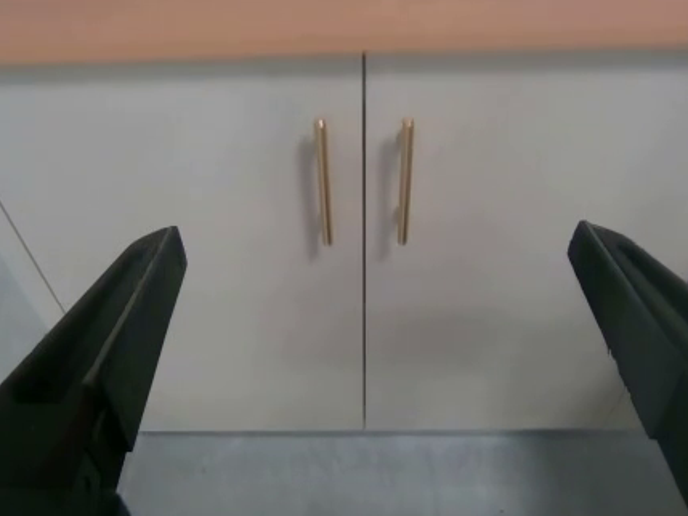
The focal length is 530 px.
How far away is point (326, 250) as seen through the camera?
0.560m

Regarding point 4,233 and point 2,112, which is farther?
point 4,233

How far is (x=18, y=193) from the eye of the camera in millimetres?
510

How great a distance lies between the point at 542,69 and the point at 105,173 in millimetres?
395

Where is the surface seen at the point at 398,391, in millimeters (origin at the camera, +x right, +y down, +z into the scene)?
(77, 192, 758)

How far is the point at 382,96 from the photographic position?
17.22 inches

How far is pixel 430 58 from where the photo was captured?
0.414 meters

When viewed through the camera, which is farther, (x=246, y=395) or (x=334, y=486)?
(x=334, y=486)

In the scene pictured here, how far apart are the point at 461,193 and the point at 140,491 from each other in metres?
0.757

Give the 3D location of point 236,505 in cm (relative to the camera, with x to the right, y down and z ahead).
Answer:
(-18.1, 41.5, 87.7)

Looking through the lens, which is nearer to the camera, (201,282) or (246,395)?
(201,282)

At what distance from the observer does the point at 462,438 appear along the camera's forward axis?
939 millimetres

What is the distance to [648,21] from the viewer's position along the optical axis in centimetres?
39.3

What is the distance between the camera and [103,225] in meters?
0.538

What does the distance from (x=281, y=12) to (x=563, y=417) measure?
2.267ft

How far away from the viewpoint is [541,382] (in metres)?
0.735

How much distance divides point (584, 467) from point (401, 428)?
33.3 cm

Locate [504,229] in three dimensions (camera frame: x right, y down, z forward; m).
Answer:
(0.162, -0.029, 0.539)

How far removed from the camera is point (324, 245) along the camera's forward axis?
55.7 centimetres

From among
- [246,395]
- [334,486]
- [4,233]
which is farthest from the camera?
[334,486]

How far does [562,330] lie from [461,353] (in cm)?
12.7

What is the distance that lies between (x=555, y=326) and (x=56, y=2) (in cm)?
63.5

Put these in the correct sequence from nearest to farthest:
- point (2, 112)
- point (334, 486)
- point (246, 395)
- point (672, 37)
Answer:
point (672, 37) → point (2, 112) → point (246, 395) → point (334, 486)
